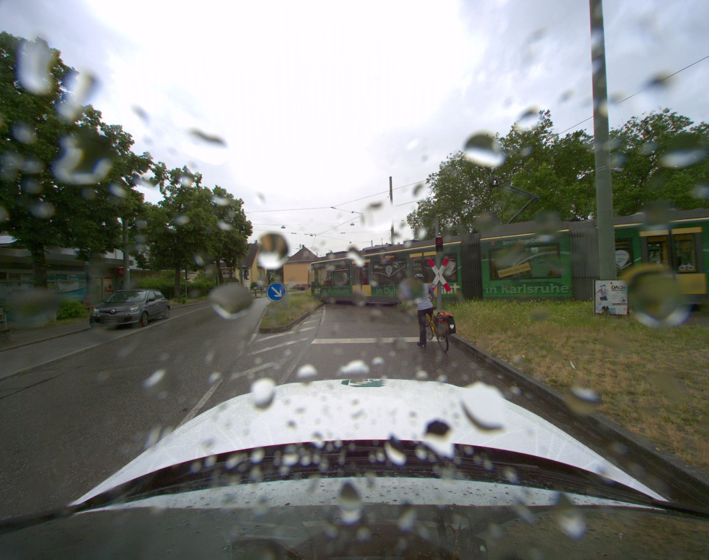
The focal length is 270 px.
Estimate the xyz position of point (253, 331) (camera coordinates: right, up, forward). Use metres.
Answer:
(-3.38, -1.68, 8.49)

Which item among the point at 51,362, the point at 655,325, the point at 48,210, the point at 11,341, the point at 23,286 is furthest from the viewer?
the point at 23,286

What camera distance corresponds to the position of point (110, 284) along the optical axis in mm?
23022

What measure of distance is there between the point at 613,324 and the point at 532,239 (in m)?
4.77

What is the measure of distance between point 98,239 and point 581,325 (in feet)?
77.2

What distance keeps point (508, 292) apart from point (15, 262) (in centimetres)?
2741

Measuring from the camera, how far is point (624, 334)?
5.58 meters

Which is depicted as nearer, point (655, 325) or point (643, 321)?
point (655, 325)

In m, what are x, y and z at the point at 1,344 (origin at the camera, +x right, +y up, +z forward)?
(-10.56, -1.92, 7.83)

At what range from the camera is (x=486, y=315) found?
23.2 ft

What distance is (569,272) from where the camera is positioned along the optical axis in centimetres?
956

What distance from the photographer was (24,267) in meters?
16.6

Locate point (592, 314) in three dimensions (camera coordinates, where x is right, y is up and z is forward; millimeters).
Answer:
(6148, -937, 7005)

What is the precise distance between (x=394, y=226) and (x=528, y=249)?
17.1 meters

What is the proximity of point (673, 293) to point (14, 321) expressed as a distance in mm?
26097

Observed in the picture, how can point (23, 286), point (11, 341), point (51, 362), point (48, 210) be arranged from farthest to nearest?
point (23, 286) → point (48, 210) → point (11, 341) → point (51, 362)

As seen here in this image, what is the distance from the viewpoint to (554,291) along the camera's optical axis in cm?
972

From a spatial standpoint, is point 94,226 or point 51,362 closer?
point 51,362

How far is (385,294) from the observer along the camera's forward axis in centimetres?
1448

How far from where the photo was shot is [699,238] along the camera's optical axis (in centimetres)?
1030

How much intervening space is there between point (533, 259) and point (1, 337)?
17.5 m

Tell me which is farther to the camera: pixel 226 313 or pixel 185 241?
pixel 185 241

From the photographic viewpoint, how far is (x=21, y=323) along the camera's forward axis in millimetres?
11661
